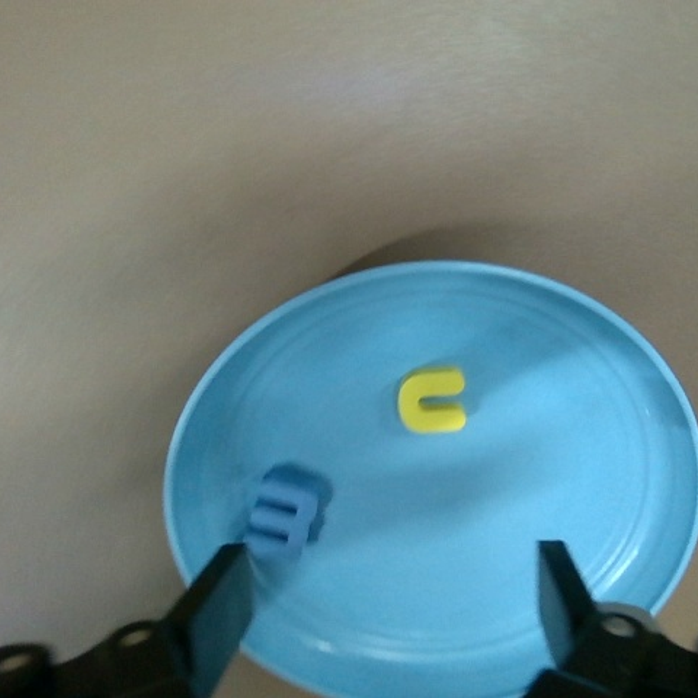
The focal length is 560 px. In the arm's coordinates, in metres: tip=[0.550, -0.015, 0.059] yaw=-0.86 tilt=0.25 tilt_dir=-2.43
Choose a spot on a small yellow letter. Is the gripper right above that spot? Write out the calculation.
Small yellow letter: at (428, 397)
Going straight down, the gripper lands at: (402, 448)
Gap right in the picture ≈ 0.010 m
Gap up in the picture ≈ 0.023 m
Picture right, in the arm's axes = (cos(yaw), sin(yaw)) = (cos(-0.86), sin(-0.86)) = (0.652, -0.758)
Picture up, in the arm's axes = (-sin(yaw), cos(yaw)) = (0.758, 0.652)
Move = gap right × picture right + gap up × picture up = 0.010 × (0.652, -0.758) + 0.023 × (0.758, 0.652) = (0.024, 0.007) m
Target = tip + move = (0.550, -0.015) + (0.024, 0.007) = (0.574, -0.008) m
Length of the move = √(0.024² + 0.007²) = 0.025 m
Lined up (within 0.02 m)? 0.025 ≥ 0.02, so no
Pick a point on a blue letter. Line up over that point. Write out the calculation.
Blue letter: at (284, 512)
Going straight down, the gripper lands at: (402, 448)
Gap right in the picture ≈ -0.048 m
Gap up in the picture ≈ -0.023 m
Picture right, in the arm's axes = (cos(yaw), sin(yaw)) = (cos(-0.86), sin(-0.86)) = (0.652, -0.758)
Picture up, in the arm's axes = (-sin(yaw), cos(yaw)) = (0.758, 0.652)
Move = gap right × picture right + gap up × picture up = -0.048 × (0.652, -0.758) + (-0.023) × (0.758, 0.652) = (-0.049, 0.021) m
Target = tip + move = (0.550, -0.015) + (-0.049, 0.021) = (0.501, 0.006) m
Length of the move = √((-0.049)² + 0.021²) = 0.053 m
Lined up to begin with (within 0.02 m)? 0.053 ≥ 0.02, so no
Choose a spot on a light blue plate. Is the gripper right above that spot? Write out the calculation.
Light blue plate: at (575, 436)
Going straight down, the gripper lands at: (402, 448)
Gap right in the picture ≈ 0.067 m
Gap up in the picture ≈ 0.004 m
Picture right, in the arm's axes = (cos(yaw), sin(yaw)) = (cos(-0.86), sin(-0.86)) = (0.652, -0.758)
Picture up, in the arm's axes = (-sin(yaw), cos(yaw)) = (0.758, 0.652)
Move = gap right × picture right + gap up × picture up = 0.067 × (0.652, -0.758) + 0.004 × (0.758, 0.652) = (0.047, -0.048) m
Target = tip + move = (0.550, -0.015) + (0.047, -0.048) = (0.597, -0.063) m
Length of the move = √(0.047² + (-0.048)²) = 0.067 m
Lined up (within 0.02 m)? 0.067 ≥ 0.02, so no
